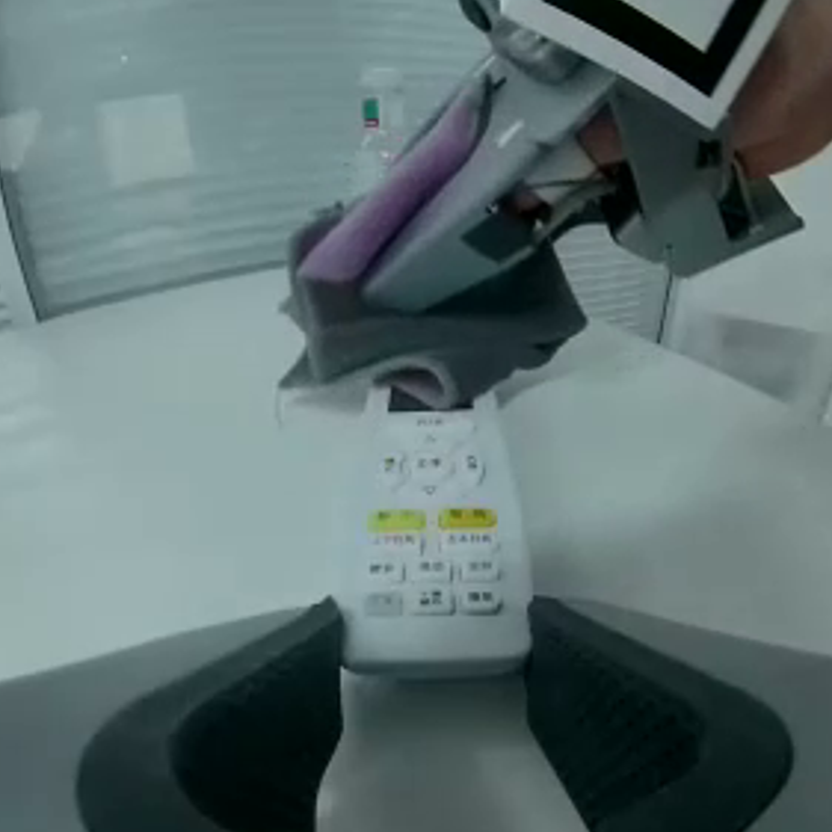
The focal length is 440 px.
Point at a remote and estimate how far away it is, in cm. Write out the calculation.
Position in the image: (436, 531)
Edges: (354, 530), (525, 540)
Span in pixels = √((525 - 354)² + (540 - 530)²) = 171 px
Real span ≈ 4.3 cm
Depth = focal length × real span / span in pixels = 440 × 4.3 / 171 = 11.1 cm
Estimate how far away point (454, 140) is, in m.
0.145
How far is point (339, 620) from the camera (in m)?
0.093
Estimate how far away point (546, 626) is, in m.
0.084
